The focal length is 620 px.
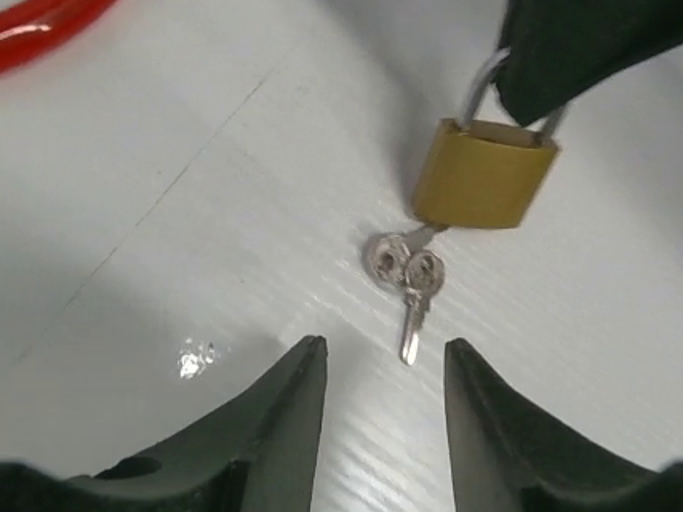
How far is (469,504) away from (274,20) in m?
0.147

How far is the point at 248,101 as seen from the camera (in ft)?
0.601

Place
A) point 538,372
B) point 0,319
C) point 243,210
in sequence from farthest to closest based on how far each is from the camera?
point 538,372 > point 243,210 > point 0,319

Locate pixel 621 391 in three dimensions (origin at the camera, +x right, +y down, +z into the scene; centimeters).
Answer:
(9.8, 4.7, 20.8)

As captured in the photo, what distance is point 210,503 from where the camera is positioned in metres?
0.062

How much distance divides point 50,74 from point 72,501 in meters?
0.151

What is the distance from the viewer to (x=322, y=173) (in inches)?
7.34

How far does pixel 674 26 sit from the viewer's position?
0.142 metres

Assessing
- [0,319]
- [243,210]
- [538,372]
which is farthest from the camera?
[538,372]

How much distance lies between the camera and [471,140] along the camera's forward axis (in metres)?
0.170

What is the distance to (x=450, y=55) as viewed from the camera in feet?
0.681

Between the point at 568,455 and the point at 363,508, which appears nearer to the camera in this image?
the point at 568,455

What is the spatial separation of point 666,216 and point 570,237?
4.8 centimetres

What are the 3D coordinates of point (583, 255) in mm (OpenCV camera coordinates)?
(85, 0, 212)

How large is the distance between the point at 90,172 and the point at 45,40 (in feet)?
0.110

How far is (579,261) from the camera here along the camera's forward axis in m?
0.211

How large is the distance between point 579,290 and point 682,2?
0.327 ft

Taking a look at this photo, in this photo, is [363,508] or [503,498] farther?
[363,508]

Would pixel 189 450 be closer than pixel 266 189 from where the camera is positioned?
Yes

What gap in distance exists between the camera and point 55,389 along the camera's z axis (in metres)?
0.156

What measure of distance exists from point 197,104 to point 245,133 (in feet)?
0.049

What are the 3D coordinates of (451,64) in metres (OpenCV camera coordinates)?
(0.037, -0.064, 0.207)

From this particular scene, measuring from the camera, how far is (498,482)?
0.079 meters
